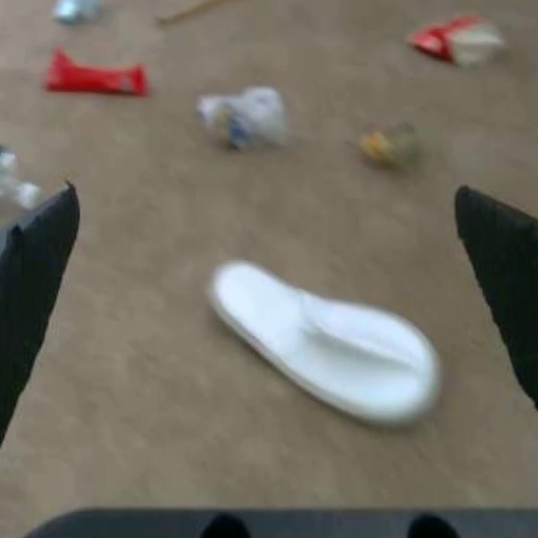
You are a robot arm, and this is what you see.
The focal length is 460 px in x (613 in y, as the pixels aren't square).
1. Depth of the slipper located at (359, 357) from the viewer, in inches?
19.6
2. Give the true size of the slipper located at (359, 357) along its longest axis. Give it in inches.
10.1
